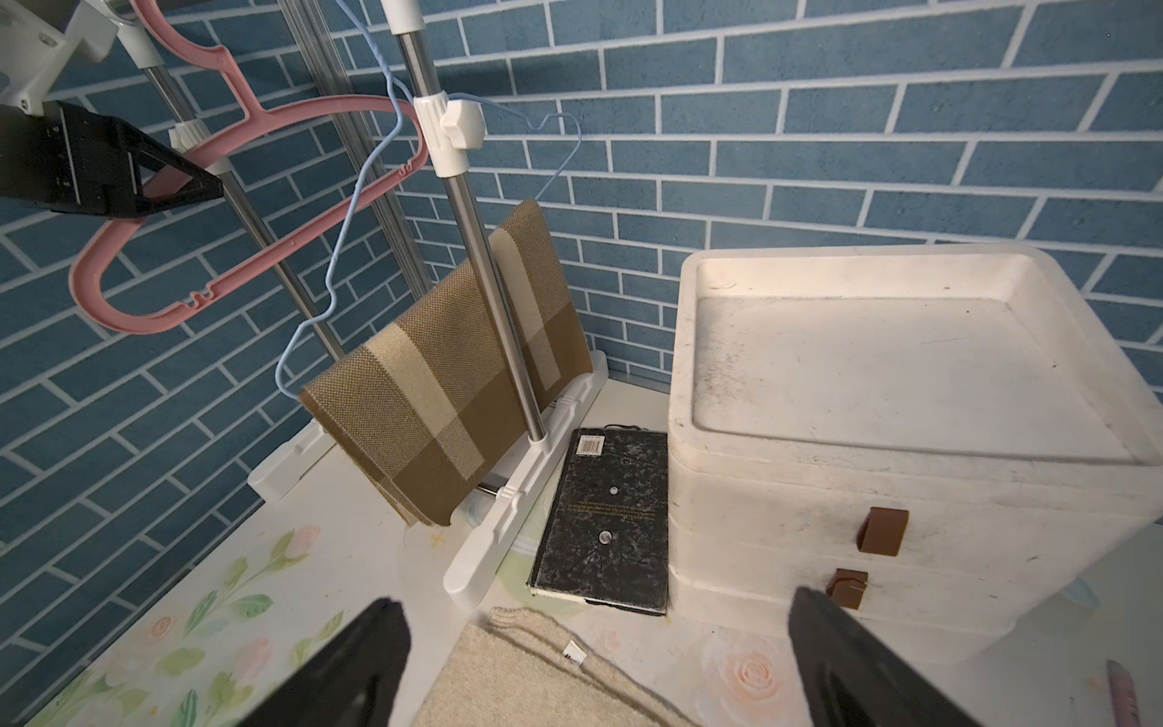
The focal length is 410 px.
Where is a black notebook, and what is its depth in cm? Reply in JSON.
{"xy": [599, 561], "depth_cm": 46.0}
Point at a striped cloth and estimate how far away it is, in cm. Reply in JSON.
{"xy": [418, 407], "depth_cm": 37.2}
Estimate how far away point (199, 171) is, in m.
0.338
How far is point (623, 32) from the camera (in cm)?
41.7
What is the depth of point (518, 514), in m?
0.508
